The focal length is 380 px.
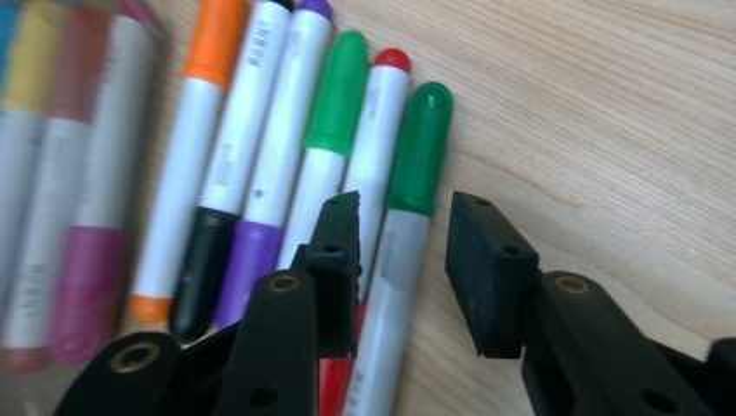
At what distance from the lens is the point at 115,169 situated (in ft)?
0.451

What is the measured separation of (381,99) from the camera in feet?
0.433

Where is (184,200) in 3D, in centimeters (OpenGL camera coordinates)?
(-6.6, 0.3, -13.6)

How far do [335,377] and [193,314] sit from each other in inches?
2.10

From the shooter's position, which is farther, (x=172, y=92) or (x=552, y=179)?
(x=172, y=92)

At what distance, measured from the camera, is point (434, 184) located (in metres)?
0.128

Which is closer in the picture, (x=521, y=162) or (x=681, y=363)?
(x=681, y=363)

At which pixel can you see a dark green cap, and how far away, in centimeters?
(420, 149), 12.7 centimeters

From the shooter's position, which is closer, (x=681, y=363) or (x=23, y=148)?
(x=681, y=363)

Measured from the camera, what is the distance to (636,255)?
5.03 inches

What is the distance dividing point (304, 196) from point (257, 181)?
1.8 cm

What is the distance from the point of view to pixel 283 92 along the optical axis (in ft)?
0.449

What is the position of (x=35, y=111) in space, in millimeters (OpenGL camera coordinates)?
(-124, 36, -140)

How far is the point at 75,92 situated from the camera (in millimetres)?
139

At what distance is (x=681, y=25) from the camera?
0.451 ft

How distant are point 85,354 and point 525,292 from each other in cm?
14.8

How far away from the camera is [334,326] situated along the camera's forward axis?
0.080m
